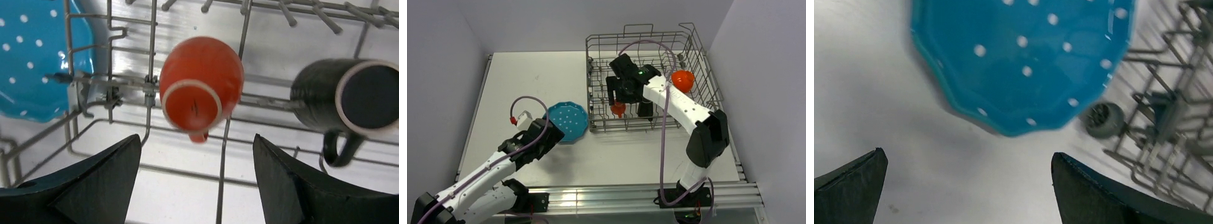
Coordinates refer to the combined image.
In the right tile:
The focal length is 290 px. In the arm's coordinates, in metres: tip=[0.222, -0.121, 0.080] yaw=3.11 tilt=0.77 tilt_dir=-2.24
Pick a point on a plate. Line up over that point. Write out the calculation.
Plate: pixel (1025, 31)
Where the gripper would land: (921, 121)
Offset right in the picture ≈ 0.079 m
Offset up in the picture ≈ 0.064 m
Picture right, in the arm's axes = (cos(yaw), sin(yaw)) = (cos(3.11), sin(3.11)) = (-1.000, 0.032)
Picture up, in the arm's axes = (-sin(yaw), cos(yaw)) = (-0.032, -1.000)
Move = offset right × picture right + offset up × picture up = 0.079 × (-1.000, 0.032) + 0.064 × (-0.032, -1.000) = (-0.081, -0.061) m
Goal = tip + move = (0.222, -0.121) + (-0.081, -0.061) = (0.141, -0.182) m
Length of the move = √((-0.081)² + (-0.061)²) = 0.101 m
Lined up to begin with (within 0.02 m)? 0.101 ≥ 0.02, so no
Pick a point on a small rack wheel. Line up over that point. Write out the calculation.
Small rack wheel: pixel (1105, 120)
Where the gripper would land: (921, 121)
Offset right in the picture ≈ 0.153 m
Offset up in the picture ≈ -0.010 m
Picture right, in the arm's axes = (cos(yaw), sin(yaw)) = (cos(3.11), sin(3.11)) = (-1.000, 0.032)
Picture up, in the arm's axes = (-sin(yaw), cos(yaw)) = (-0.032, -1.000)
Move = offset right × picture right + offset up × picture up = 0.153 × (-1.000, 0.032) + (-0.010) × (-0.032, -1.000) = (-0.153, 0.015) m
Goal = tip + move = (0.222, -0.121) + (-0.153, 0.015) = (0.069, -0.106) m
Length of the move = √((-0.153)² + 0.015²) = 0.154 m
Lined up to begin with (within 0.02 m)? 0.154 ≥ 0.02, so no
